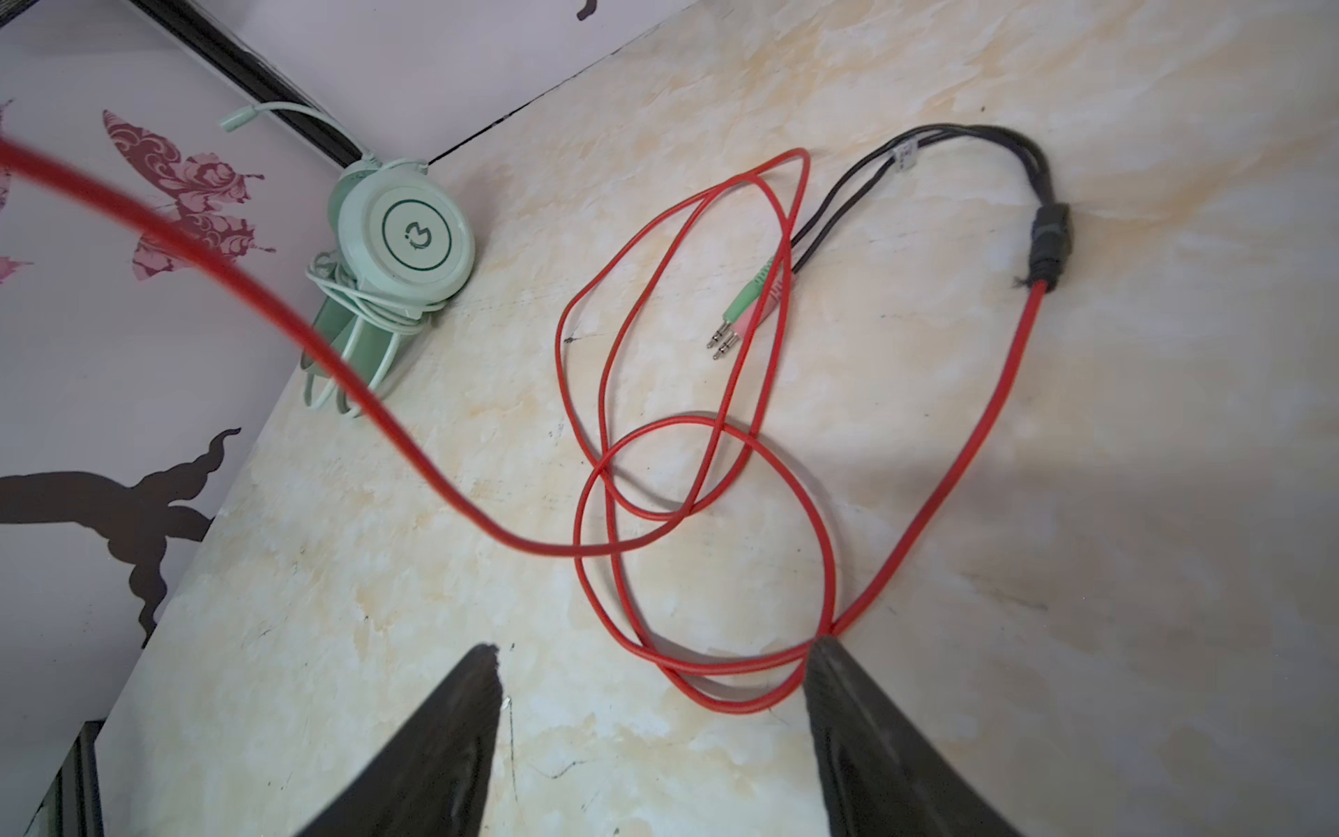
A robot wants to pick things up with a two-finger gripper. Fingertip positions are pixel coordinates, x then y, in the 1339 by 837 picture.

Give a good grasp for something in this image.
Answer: [[974, 334], [1082, 347]]

